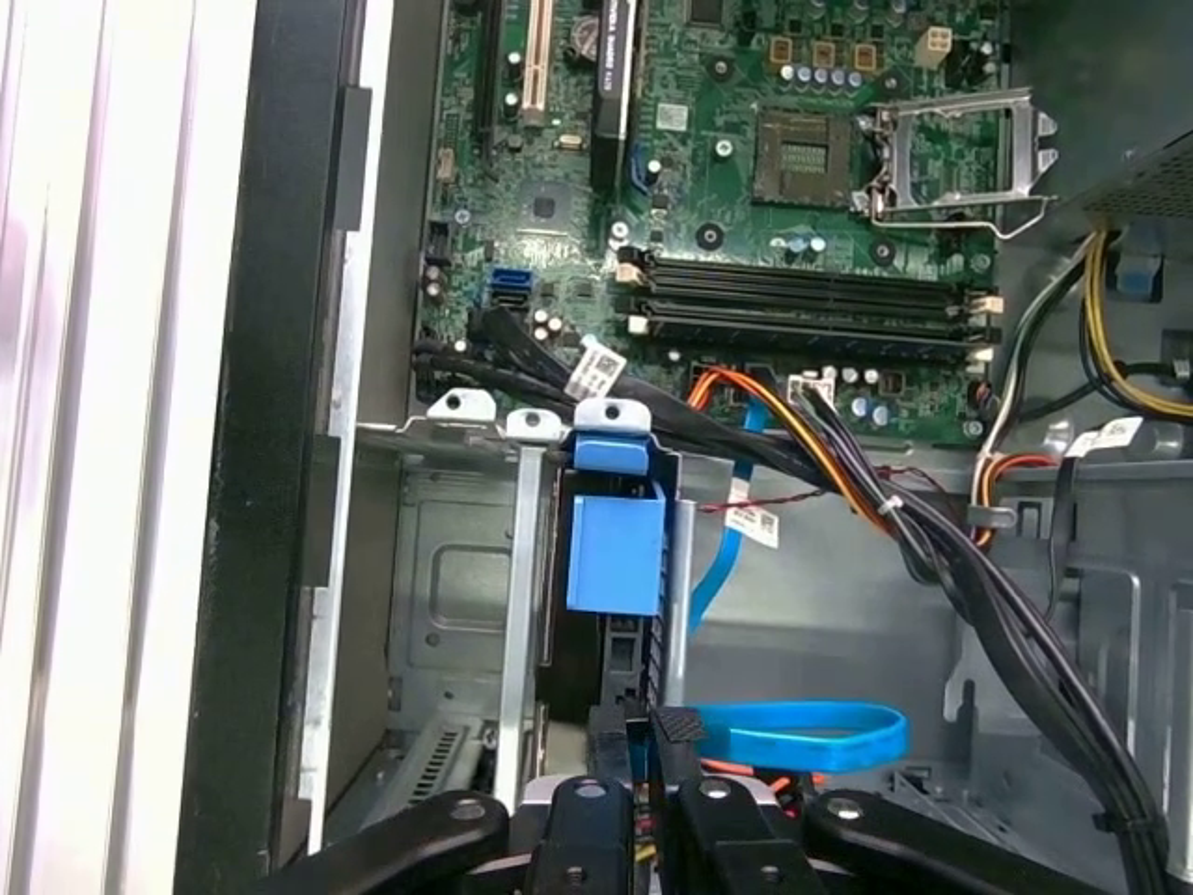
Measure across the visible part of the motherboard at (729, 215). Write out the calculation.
True size ≈ 22.9 cm
Edge pixels: (430, 207), (972, 223)
Size in the image = √((972 - 430)² + (223 - 207)²) = 542 px
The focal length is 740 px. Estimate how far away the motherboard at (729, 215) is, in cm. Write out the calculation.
Depth = focal length × true size / size in the image = 740 × 22.9 / 542 = 31.3 cm
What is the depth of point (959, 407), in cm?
31.7
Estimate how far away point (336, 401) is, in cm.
15.7
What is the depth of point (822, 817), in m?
0.11
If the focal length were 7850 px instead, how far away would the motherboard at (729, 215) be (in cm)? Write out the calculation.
Depth = focal length × true size / size in the image = 7850 × 22.9 / 542 = 331.7 cm
